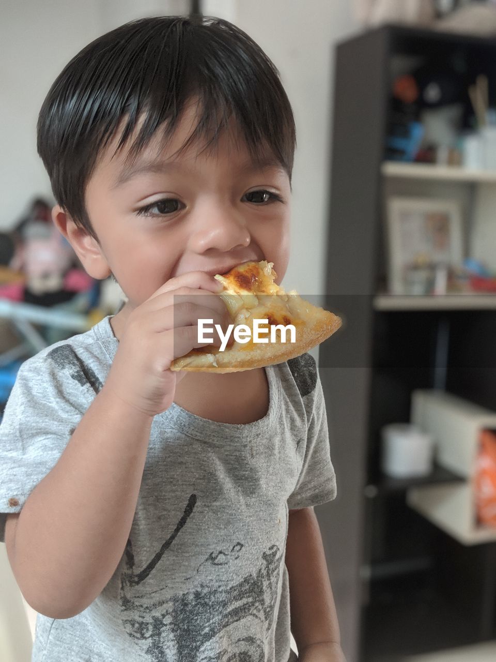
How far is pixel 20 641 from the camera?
15.0 inches

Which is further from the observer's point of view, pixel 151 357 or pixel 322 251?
pixel 322 251

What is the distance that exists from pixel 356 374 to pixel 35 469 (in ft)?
2.67

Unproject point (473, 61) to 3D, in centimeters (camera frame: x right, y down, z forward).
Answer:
(44, -52, 116)

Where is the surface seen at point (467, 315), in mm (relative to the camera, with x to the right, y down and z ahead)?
(481, -35, 1312)

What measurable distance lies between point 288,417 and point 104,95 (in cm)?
20

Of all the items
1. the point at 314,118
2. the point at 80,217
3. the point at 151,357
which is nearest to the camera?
the point at 151,357

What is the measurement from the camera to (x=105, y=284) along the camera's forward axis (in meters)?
1.02

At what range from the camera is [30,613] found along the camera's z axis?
387mm

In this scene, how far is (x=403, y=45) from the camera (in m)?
1.08

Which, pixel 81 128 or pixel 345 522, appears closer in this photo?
pixel 81 128

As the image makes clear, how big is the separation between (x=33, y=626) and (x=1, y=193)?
827 millimetres

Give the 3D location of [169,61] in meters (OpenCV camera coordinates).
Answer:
(-0.04, -0.12, 0.27)

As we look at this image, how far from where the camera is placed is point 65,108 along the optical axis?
0.28m

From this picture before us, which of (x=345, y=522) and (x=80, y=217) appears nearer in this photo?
(x=80, y=217)

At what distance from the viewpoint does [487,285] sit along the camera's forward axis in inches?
46.5

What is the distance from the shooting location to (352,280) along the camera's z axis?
108 cm

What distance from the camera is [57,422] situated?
31cm

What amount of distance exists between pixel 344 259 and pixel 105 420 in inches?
34.1

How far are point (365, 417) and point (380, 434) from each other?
0.70 ft

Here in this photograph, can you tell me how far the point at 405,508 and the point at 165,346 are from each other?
1.28 m

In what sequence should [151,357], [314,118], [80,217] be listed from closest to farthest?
[151,357]
[80,217]
[314,118]

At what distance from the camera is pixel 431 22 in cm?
111
